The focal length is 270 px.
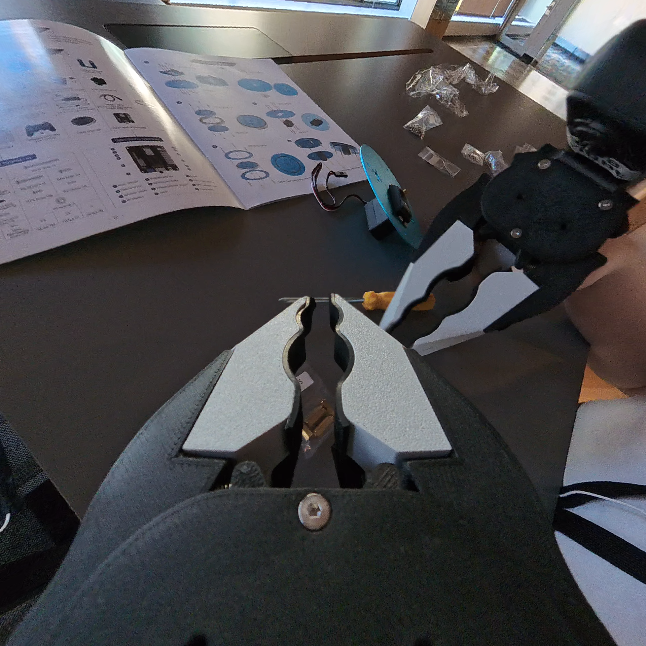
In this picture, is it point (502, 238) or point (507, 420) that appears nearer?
point (502, 238)

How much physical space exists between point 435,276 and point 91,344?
227 millimetres

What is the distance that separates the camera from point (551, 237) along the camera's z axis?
0.161 m

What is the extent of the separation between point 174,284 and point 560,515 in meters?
0.326

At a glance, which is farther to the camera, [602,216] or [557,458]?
[557,458]

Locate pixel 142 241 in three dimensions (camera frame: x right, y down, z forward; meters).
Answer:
(-0.139, -0.063, 0.209)

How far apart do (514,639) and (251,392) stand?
0.067 meters

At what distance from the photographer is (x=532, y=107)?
0.713 m

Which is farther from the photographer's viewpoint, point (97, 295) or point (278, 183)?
point (278, 183)

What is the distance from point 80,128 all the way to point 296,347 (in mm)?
289

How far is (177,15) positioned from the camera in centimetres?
41.3

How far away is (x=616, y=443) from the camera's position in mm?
216

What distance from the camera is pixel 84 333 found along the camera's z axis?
0.546ft

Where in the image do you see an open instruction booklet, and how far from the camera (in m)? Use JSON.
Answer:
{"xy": [140, 140], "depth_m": 0.239}

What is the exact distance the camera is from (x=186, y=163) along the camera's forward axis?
248 millimetres

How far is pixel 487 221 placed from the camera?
17.9cm

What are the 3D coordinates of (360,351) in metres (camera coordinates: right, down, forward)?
(0.013, 0.010, 0.095)

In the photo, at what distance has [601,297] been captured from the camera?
258 millimetres
